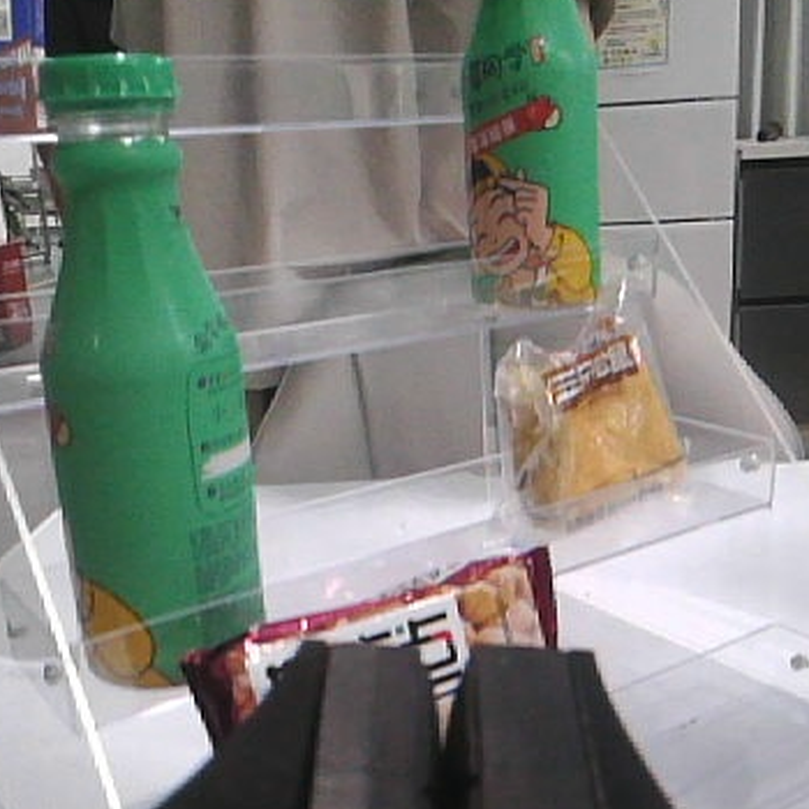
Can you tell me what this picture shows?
A dark gripper faces a clear tiered display stand holding two green bottles and some packaged snacks, with a person in beige clothing standing behind it.
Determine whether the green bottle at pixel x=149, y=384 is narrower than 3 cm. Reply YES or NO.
NO
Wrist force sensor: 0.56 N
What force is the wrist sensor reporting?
0.56 N
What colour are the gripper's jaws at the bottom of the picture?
Black
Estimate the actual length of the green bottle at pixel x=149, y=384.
It comes to about 20.1 cm.
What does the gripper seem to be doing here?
Reaching for or handling a packaged snack at a display stand
